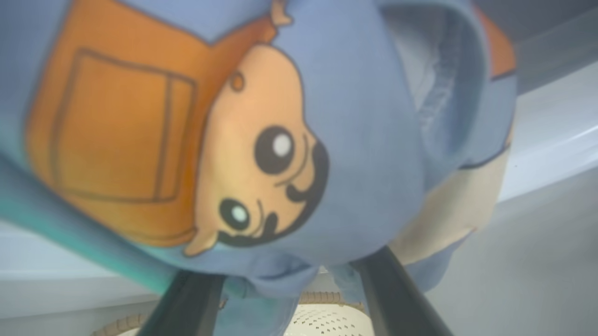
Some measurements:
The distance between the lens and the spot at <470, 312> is 351 mm.
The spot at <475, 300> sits 360 mm from the camera.
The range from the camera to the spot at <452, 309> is 350 mm.
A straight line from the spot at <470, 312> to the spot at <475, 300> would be 23 mm long.
